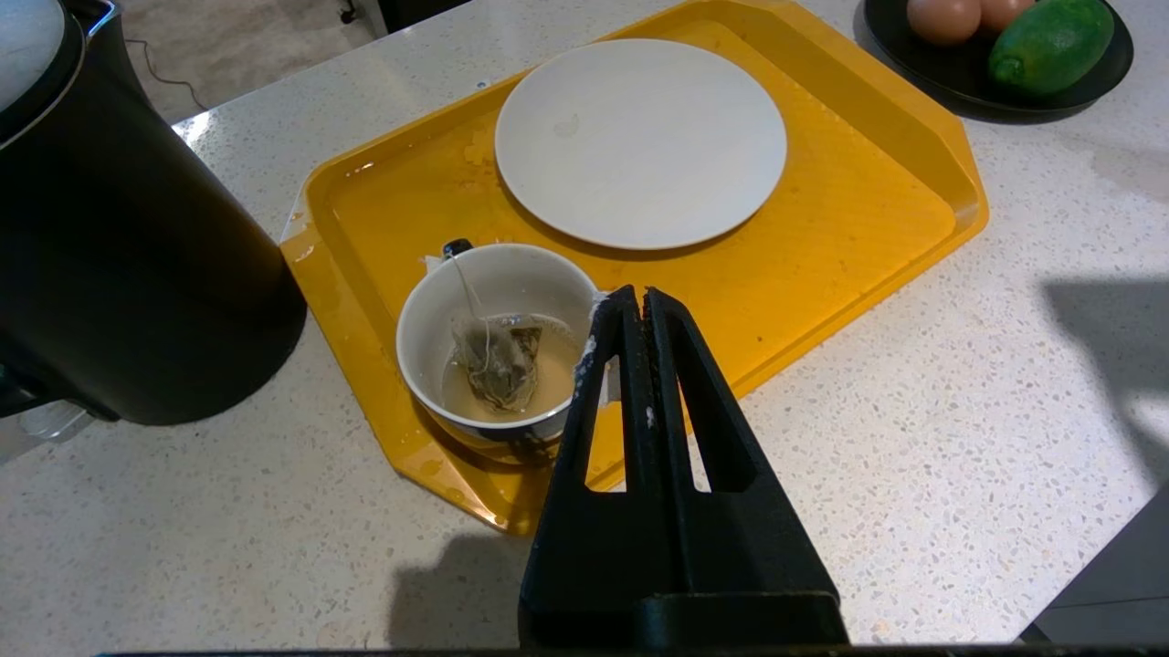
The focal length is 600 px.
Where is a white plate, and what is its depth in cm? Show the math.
Position in the image: (639, 142)
Edge pixels: (494, 144), (787, 144)
Span in pixels = 787 - 494 = 293 px
True span ≈ 20.4 cm
Depth = focal length * true span / span in pixels = 600 * 20.4 / 293 = 41.8 cm
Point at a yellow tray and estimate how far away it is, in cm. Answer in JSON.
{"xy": [848, 182], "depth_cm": 42.3}
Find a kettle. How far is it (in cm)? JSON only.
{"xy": [120, 246], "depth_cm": 24.8}
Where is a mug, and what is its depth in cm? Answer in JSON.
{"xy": [498, 350], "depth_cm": 30.5}
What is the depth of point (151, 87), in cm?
170.5
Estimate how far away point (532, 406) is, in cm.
31.3
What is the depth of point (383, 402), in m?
0.314
